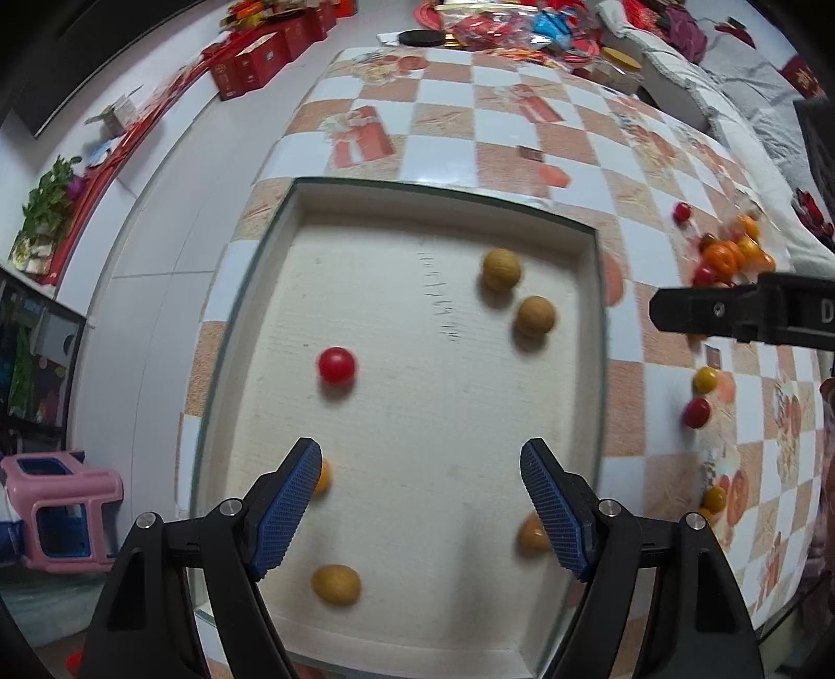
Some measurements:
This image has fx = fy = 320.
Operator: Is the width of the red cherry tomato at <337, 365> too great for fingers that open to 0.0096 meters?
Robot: Yes.
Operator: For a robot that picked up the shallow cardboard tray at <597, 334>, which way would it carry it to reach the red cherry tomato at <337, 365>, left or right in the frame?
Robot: left
